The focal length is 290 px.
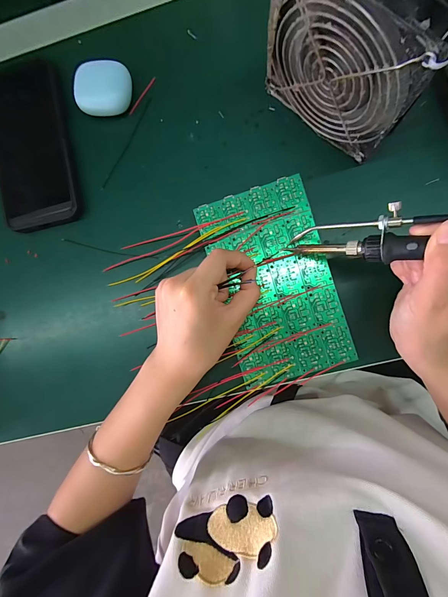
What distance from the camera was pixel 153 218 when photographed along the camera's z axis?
0.294 metres

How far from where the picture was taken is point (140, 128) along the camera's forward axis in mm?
295

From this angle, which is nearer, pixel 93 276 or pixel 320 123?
pixel 320 123

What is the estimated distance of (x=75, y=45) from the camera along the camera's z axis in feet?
0.993

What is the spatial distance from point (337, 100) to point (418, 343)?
0.635ft

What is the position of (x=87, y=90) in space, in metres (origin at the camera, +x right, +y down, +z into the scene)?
(-0.131, -0.200, 0.281)

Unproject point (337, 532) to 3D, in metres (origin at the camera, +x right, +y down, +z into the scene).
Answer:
(0.066, 0.135, 0.168)

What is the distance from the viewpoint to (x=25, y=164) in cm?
30.8

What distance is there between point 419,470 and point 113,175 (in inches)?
14.17

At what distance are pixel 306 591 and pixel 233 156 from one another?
1.060 ft

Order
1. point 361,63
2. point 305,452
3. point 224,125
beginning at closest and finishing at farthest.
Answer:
point 361,63
point 305,452
point 224,125

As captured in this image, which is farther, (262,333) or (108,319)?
(108,319)

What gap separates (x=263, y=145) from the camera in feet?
0.933

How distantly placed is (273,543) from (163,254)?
0.782ft

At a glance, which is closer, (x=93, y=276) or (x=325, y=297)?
(x=325, y=297)

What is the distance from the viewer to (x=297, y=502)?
0.593ft

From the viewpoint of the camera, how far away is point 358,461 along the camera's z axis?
0.221 meters

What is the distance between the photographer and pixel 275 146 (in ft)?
0.930

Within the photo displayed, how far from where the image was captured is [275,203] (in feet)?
0.875

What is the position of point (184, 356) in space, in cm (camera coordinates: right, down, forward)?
(-3.1, 4.6, 23.3)

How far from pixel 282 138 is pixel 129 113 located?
15.7 centimetres

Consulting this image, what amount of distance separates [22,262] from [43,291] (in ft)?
0.119

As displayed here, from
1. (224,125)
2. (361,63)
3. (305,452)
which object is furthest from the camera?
(224,125)
